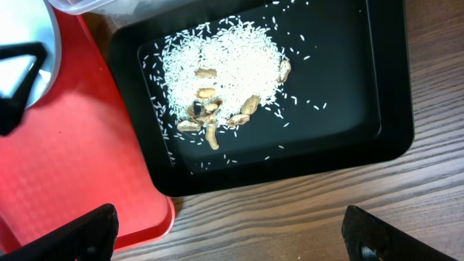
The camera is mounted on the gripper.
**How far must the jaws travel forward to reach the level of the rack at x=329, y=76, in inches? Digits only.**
No rack in view.

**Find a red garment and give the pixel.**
Red garment not visible.

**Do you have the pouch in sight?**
No.

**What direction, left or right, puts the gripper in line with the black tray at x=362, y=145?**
right

